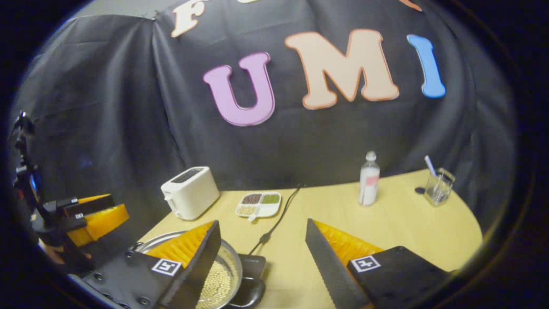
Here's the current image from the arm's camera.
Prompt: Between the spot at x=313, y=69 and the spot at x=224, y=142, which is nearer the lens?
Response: spot at x=313, y=69

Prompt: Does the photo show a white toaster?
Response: Yep

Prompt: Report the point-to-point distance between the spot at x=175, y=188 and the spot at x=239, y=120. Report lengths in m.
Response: 0.36

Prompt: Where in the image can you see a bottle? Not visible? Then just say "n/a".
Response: x=368, y=178

